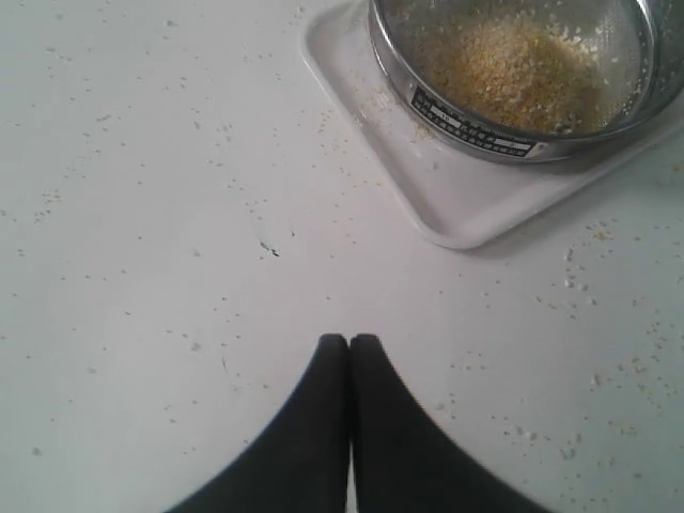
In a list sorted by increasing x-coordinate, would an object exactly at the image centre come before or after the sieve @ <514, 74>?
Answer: before
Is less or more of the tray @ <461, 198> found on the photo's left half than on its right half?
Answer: less
